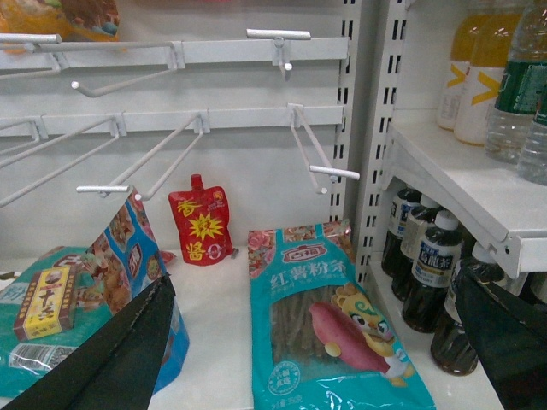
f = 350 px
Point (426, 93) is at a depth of 57 centimetres.
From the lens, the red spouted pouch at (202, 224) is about 61 centimetres away.
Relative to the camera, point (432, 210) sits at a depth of 54 centimetres.
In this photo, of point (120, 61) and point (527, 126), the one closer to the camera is point (527, 126).
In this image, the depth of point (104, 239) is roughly 33 centimetres.
